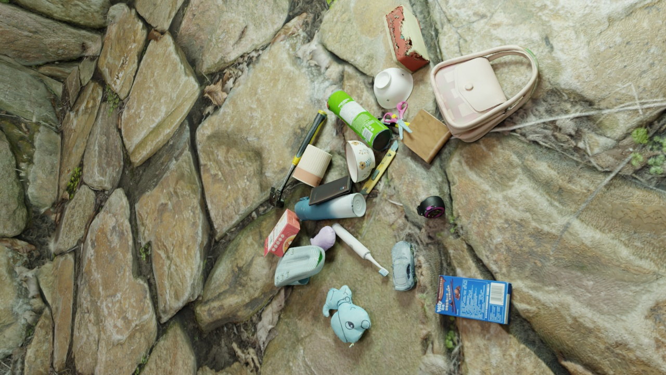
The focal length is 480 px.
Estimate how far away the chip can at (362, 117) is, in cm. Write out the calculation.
Opposite edges: (329, 96), (388, 145)
Actual size across the view ≈ 21.2 cm
Apparent size = √((388 − 329)² + (145 − 96)²) = 77 px
Depth = focal length × actual size ÷ apparent size = 480 × 21.2 ÷ 77 = 132.2 cm
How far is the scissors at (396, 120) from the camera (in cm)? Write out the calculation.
Opposite edges: (382, 122), (406, 102)
Actual size across the view ≈ 8.3 cm
Apparent size = √((406 − 382)² + (122 − 102)²) = 31 px
Depth = focal length × actual size ÷ apparent size = 480 × 8.3 ÷ 31 = 128.5 cm
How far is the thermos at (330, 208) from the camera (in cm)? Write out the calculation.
Opposite edges: (294, 210), (366, 204)
Actual size across the view ≈ 20.1 cm
Apparent size = √((366 − 294)² + (210 − 204)²) = 72 px
Depth = focal length × actual size ÷ apparent size = 480 × 20.1 ÷ 72 = 134.0 cm
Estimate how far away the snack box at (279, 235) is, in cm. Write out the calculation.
Opposite edges: (293, 212), (263, 255)
Actual size across the view ≈ 15.4 cm
Apparent size = √((293 − 263)² + (255 − 212)²) = 52 px
Depth = focal length × actual size ÷ apparent size = 480 × 15.4 ÷ 52 = 142.2 cm
